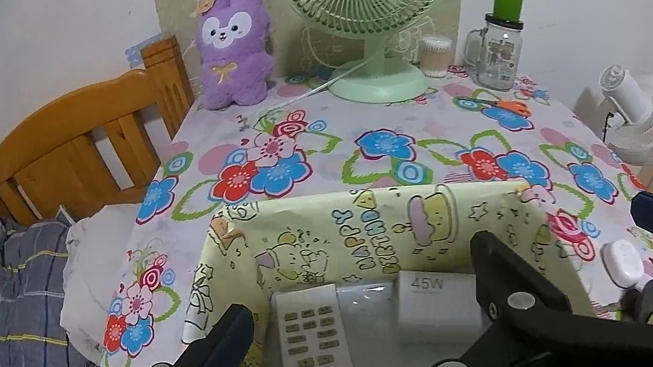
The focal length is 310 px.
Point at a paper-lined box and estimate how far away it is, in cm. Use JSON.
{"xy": [368, 222], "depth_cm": 18.2}
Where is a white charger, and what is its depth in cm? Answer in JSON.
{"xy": [432, 307], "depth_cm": 19.0}
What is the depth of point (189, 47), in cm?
44.3
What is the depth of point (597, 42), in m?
0.57
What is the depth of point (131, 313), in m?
0.21
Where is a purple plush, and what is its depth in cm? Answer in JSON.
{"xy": [235, 48], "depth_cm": 39.6}
